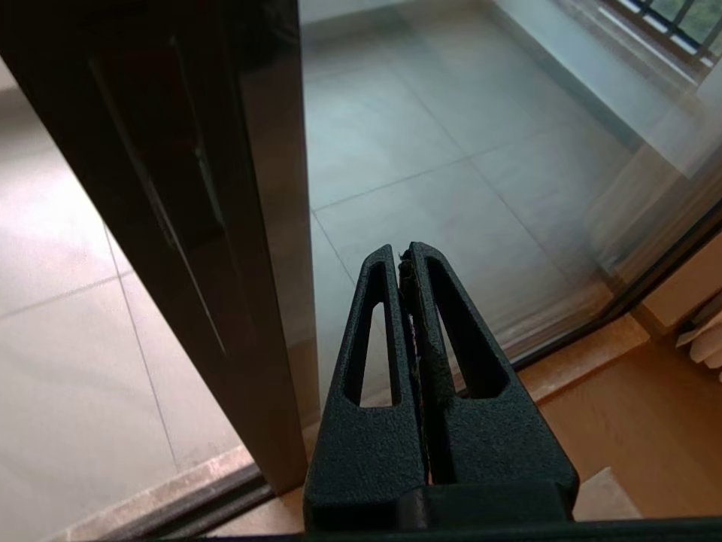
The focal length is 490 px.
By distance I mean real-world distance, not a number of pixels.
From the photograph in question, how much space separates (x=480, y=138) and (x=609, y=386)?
3.120 ft

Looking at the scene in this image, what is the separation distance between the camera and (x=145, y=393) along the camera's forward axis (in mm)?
1240

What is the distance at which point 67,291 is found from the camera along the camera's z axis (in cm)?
136.7

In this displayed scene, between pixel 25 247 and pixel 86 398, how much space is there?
528mm

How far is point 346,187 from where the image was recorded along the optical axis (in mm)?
1626

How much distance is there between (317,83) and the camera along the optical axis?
1.833 m

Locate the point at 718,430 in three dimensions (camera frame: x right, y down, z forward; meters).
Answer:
(0.910, 0.404, 1.206)

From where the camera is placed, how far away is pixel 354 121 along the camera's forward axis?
1.764 m

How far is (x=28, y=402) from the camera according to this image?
1.206 meters

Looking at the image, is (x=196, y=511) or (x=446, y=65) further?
(x=446, y=65)

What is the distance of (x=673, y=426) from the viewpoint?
1.208 metres

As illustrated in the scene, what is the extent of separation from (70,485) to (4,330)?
0.468 m

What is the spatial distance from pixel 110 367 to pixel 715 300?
1.547 meters

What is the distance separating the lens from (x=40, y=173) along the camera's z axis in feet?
5.131

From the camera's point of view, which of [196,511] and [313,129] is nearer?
[196,511]

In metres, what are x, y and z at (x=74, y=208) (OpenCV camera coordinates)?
(-0.888, -0.193, 1.510)

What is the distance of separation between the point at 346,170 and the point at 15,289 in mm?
1043

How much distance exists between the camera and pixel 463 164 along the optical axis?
1.687 m

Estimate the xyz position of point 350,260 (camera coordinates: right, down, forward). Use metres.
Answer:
(-0.031, -0.031, 1.476)

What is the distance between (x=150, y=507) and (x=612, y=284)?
51.01 inches

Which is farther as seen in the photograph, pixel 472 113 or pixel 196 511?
pixel 472 113
